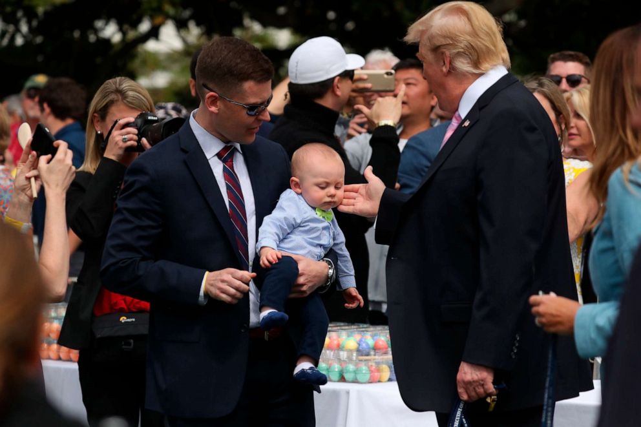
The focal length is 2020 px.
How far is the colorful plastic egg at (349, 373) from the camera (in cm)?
932.0
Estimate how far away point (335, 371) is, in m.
9.336
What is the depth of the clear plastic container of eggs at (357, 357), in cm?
932.0
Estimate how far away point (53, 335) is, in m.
10.406
